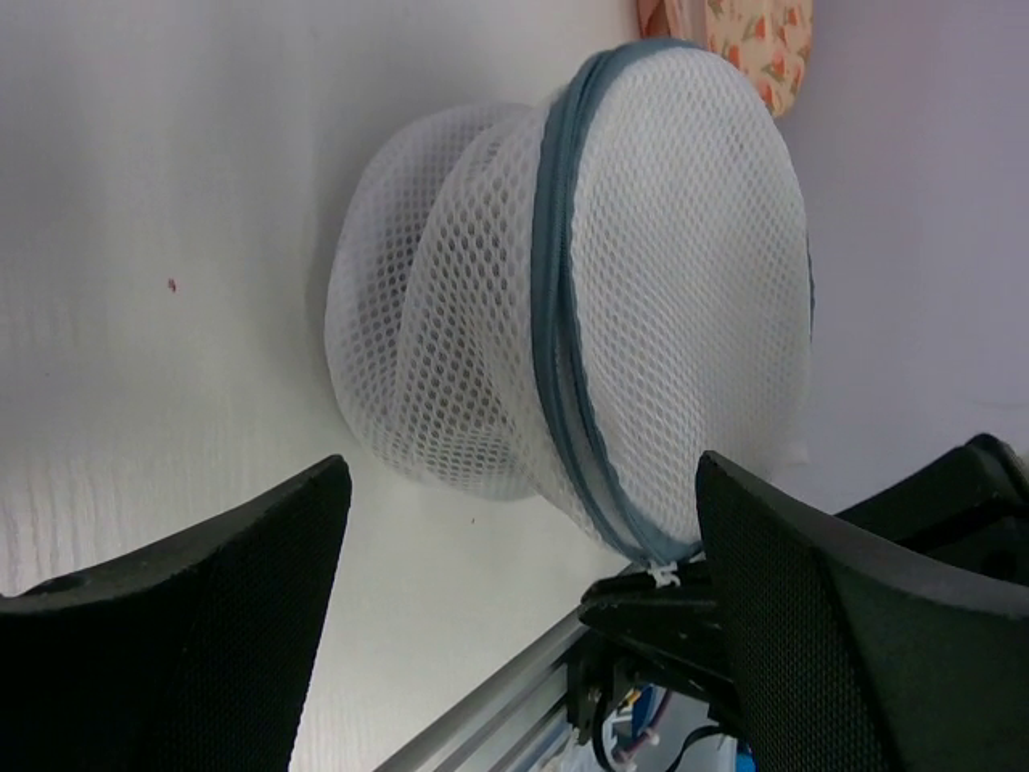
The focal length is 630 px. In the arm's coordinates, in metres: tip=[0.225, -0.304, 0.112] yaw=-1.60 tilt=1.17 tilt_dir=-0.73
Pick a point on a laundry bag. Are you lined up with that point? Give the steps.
Laundry bag: pixel (569, 312)
Where the gripper would land if it went straight down: (249, 429)
Offset right in the picture ≈ 0.013 m
Offset up in the picture ≈ 0.036 m
Picture right, in the arm's axes = (cos(yaw), sin(yaw)) = (cos(-1.60), sin(-1.60)) = (-0.029, -1.000)
Picture up, in the arm's axes = (-sin(yaw), cos(yaw)) = (1.000, -0.029)
Move = offset right × picture right + offset up × picture up = 0.013 × (-0.029, -1.000) + 0.036 × (1.000, -0.029) = (0.036, -0.014) m
Goal = tip + move = (0.225, -0.304) + (0.036, -0.014) = (0.261, -0.318) m
Length of the move = √(0.036² + (-0.014)²) = 0.039 m
Lined up (within 0.02 m)? 0.039 ≥ 0.02, so no
